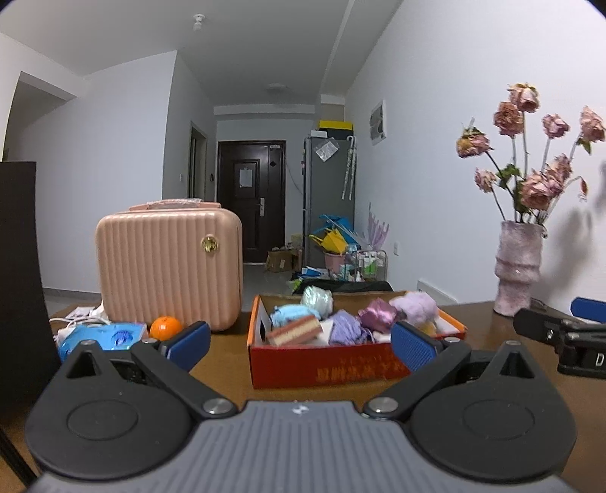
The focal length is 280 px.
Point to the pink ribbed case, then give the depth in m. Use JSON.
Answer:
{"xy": [169, 267], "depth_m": 0.479}

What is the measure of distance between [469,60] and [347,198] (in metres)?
2.203

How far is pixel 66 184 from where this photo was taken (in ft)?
7.467

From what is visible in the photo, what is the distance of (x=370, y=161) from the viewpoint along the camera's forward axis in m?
2.451

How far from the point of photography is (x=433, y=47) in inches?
44.52

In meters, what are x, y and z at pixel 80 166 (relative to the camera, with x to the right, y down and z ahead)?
(-2.404, -0.946, 2.270)

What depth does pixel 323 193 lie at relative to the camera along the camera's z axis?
9.889ft

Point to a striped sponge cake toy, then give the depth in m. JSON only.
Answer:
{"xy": [295, 331], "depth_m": 0.390}

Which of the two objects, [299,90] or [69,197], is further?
[299,90]

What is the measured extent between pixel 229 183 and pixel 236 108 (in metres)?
1.279

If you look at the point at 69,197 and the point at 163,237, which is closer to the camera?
the point at 163,237

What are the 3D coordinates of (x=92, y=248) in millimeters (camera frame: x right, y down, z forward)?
(-2240, -54, 2431)

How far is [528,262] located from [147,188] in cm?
285.9

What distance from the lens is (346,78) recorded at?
9.382 ft

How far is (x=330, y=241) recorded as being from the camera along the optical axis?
270.5cm

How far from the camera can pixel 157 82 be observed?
223.1 centimetres

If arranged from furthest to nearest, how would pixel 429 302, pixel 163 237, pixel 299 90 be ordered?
pixel 299 90, pixel 163 237, pixel 429 302

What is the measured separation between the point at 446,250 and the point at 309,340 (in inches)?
45.09

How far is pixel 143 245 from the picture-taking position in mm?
466

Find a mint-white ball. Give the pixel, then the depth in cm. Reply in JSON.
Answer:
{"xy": [317, 298], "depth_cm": 52.3}
